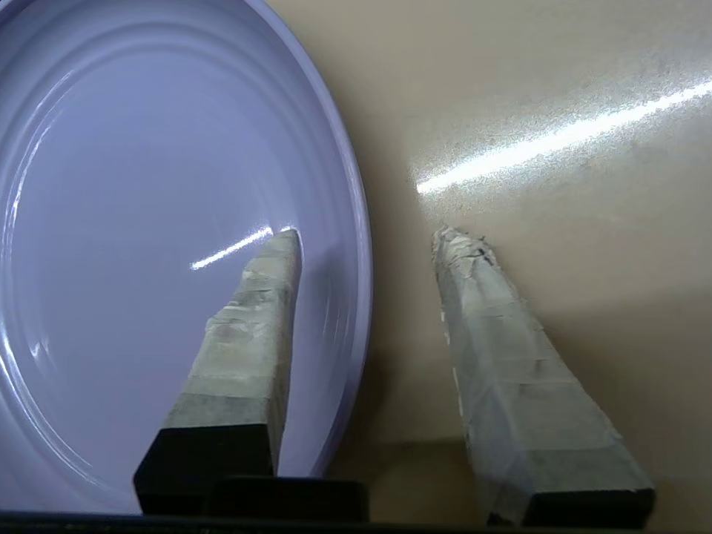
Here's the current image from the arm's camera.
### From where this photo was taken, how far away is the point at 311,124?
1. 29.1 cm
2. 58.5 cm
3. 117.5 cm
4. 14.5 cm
4

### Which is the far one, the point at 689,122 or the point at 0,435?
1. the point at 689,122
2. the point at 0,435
2

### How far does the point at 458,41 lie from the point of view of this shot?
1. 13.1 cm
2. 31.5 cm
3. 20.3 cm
1

